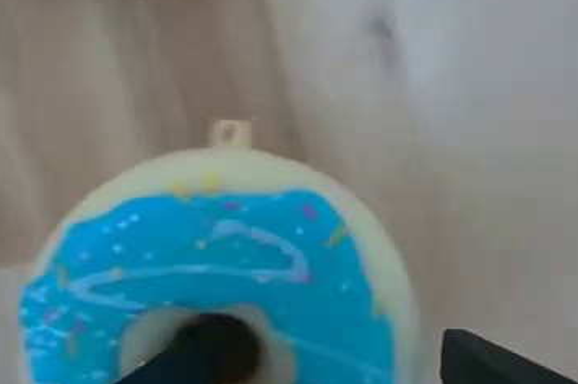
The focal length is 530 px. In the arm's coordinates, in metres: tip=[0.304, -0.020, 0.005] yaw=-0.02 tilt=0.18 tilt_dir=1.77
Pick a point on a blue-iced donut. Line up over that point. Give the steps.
Blue-iced donut: at (247, 273)
Where the gripper would land: (329, 348)
Error right in the image ≈ -0.015 m
Error up in the image ≈ 0.020 m
Image right, in the arm's axes = (cos(yaw), sin(yaw)) = (cos(-0.02), sin(-0.02)) = (1.000, -0.020)
Image up, in the arm's axes = (-sin(yaw), cos(yaw)) = (0.020, 1.000)
Move = error right × image right + error up × image up = -0.015 × (1.000, -0.020) + 0.020 × (0.020, 1.000) = (-0.015, 0.020) m
Target = tip + move = (0.304, -0.020) + (-0.015, 0.020) = (0.289, 0.000) m
Distance to move = √((-0.015)² + 0.020²) = 0.025 m
Already lined up (within 0.02 m)? 0.025 ≥ 0.02, so no
